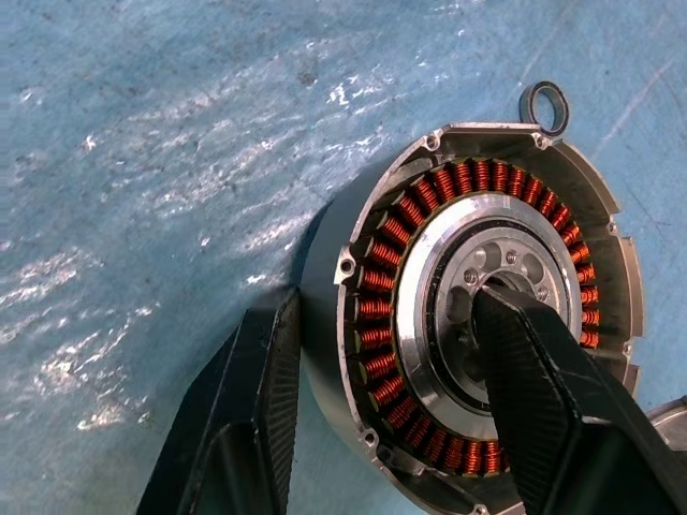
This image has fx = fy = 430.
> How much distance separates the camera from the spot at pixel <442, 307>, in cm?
10.1 cm
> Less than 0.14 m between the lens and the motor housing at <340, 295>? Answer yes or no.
Yes
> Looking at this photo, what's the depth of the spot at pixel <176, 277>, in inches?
3.8 in
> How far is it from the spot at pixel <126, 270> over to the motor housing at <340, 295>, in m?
0.047 m
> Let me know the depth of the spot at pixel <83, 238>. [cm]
8.9 cm
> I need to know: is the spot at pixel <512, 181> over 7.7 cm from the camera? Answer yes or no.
Yes
